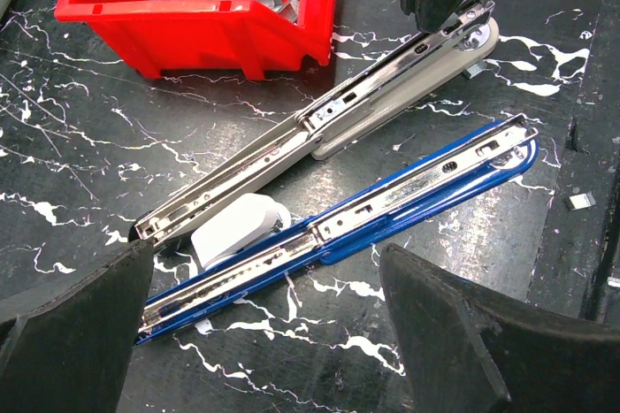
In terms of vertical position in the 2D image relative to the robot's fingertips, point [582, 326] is further down.
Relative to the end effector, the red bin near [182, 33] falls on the left.
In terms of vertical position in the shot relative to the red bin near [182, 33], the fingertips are further down.
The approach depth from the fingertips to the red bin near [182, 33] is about 17 cm.
